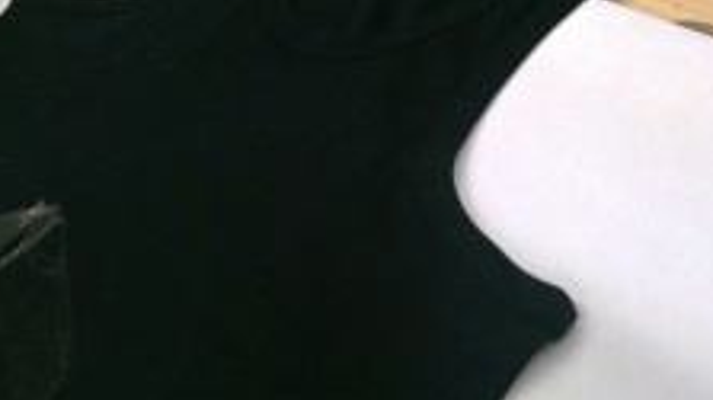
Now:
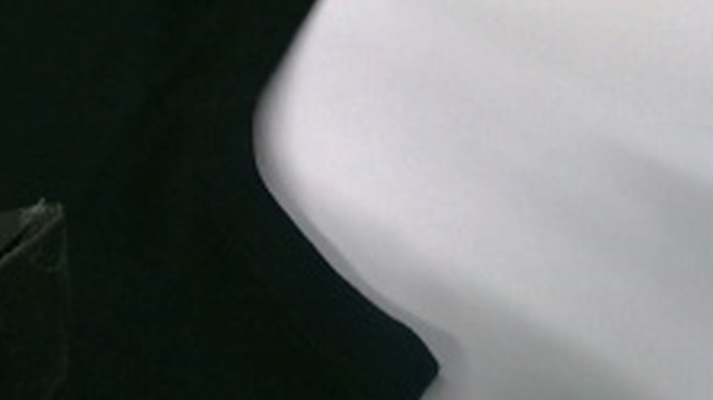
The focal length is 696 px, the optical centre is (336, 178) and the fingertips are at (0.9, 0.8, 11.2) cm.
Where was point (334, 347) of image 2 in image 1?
[511, 297]
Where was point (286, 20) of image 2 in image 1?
[469, 117]
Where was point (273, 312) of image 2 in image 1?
[470, 276]
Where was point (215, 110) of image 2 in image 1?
[427, 162]
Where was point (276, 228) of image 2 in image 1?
[470, 231]
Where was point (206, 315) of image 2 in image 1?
[425, 276]
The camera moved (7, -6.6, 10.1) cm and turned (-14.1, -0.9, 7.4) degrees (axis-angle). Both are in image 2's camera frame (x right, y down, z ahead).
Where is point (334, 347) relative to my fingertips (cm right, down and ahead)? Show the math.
Match in image 1: (511, 297)
Lens distortion: small
Without the rotation = (511, 297) rotated by (14.1, 0.9, -7.4) degrees = (524, 101)
Disparity in y = 101 - 347 = -246 px
Pixels from centre = 101 - 178 = -77 px
Depth = (focal length · move down - pixels from centre · move ahead) / disparity = (696 · (-6.6) - (-77) · 10.1) / (-246) = (-4593.6 - (-777.7)) / (-246) = -3815.9 / (-246) = 15.5 cm
Right of the camera = (x - centre x) · depth / focal length = (334 - 336) · 15.5 / 696 = 0.0 cm
Down from the camera = (y - centre y) · depth / focal length = (347 - 178) · 15.5 / 696 = 3.8 cm
From the fingertips = (right, down, depth) - fingertips = (0.0, 3.8, 15.5) - (0.9, 0.8, 11.2) = (-0.9, 3.0, 4.3) cm
Is that point where the fingertips would close? no
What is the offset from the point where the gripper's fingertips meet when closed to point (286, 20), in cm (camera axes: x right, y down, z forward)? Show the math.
Match in image 1: (469, 117)
Lens distortion: small
Without the rotation = (469, 117) rotated by (14.1, 0.9, -7.4) degrees = (467, -82)
Disparity in x = 467 - 286 = 181 px
Pixels from centre = 467 - 336 = 131 px
Depth = (focal length · move right - pixels from centre · move ahead) / disparity = (696 · 7 - 131 · 10.1) / 181 = (4872 - 1323.1) / 181 = 3548.9 / 181 = 19.6 cm
Right of the camera = (x - centre x) · depth / focal length = (286 - 336) · 19.6 / 696 = -1.4 cm
Down from the camera = (y - centre y) · depth / focal length = (20 - 178) · 19.6 / 696 = -4.4 cm
From the fingertips = (right, down, depth) - fingertips = (-1.4, -4.4, 19.6) - (0.9, 0.8, 11.2) = (-2.3, -5.2, 8.4) cm
Is that point where the fingertips would close? no
